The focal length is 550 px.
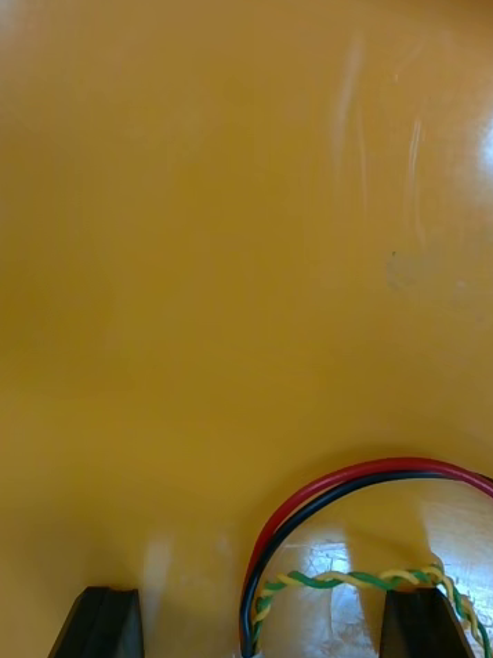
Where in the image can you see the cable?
[359, 472]

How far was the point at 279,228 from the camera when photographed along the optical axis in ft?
0.260

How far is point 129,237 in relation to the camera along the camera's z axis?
0.262 ft

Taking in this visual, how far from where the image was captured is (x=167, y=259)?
0.265 ft

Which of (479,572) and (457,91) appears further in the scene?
(479,572)

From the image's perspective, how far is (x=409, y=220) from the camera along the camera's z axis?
79 millimetres

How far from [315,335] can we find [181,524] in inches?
1.63

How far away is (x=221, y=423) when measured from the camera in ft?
0.292

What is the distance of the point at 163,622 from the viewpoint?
10.2 centimetres

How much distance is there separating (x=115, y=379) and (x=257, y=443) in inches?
0.99

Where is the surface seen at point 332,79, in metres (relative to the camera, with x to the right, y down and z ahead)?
(0.012, -0.033, 0.073)

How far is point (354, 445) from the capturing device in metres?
0.090

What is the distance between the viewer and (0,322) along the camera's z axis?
3.31 inches

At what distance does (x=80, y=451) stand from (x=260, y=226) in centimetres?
4.7

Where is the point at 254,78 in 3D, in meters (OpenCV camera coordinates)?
(0.001, -0.034, 0.073)

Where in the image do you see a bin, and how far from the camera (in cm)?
(221, 174), 7.7 cm

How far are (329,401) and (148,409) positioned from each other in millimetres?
29

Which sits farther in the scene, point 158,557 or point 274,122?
point 158,557
